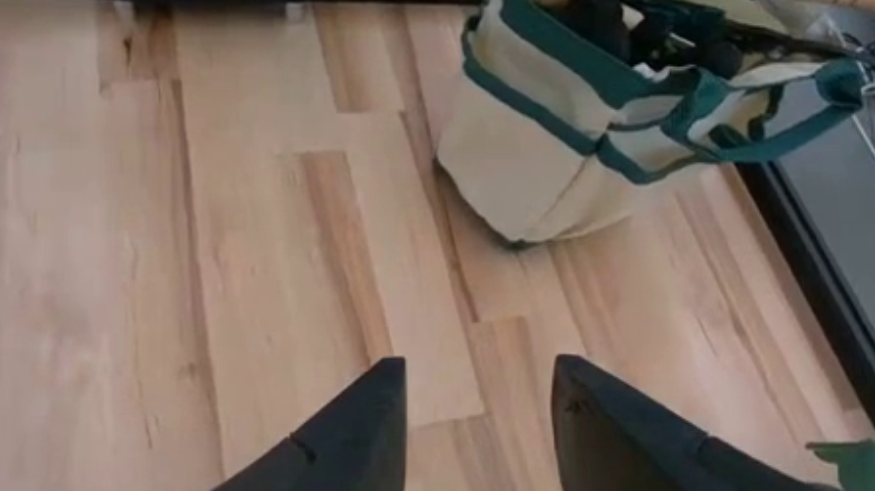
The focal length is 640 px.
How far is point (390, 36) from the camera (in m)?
0.451
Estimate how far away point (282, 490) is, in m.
0.061
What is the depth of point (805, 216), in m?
0.448
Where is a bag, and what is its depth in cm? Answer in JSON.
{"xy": [572, 130], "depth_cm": 29.7}
